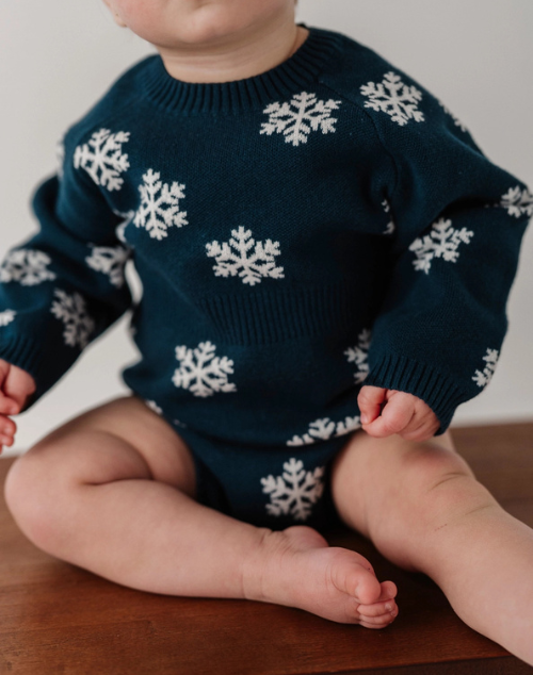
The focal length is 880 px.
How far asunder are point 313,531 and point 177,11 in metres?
0.49

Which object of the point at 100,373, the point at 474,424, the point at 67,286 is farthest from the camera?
the point at 100,373

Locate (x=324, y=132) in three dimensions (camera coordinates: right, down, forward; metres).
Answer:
(0.05, -0.19, 0.83)

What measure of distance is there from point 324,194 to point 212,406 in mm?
257

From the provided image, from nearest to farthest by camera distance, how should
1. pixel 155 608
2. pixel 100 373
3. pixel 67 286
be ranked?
1. pixel 155 608
2. pixel 67 286
3. pixel 100 373

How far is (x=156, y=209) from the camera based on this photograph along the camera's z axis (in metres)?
0.87

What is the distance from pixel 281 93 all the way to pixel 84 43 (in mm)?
502

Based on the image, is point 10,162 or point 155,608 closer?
point 155,608

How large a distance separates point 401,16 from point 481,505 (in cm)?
75

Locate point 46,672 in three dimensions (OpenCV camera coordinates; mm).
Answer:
(-183, 278, 734)

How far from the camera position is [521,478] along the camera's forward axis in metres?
1.02

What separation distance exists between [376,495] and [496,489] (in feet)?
0.66

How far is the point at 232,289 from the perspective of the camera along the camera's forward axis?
880 mm

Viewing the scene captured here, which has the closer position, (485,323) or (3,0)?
(485,323)

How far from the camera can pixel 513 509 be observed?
942mm

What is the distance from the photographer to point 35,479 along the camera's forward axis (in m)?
0.88

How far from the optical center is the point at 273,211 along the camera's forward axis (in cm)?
84

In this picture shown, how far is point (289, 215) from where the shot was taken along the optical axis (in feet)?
2.75

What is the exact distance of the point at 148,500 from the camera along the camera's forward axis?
86 centimetres

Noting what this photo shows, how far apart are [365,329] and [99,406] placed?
0.31 m

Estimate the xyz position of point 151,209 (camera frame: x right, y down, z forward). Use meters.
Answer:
(-0.11, -0.13, 0.87)

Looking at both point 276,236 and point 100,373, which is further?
point 100,373

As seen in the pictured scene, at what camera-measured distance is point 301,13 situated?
1209 mm
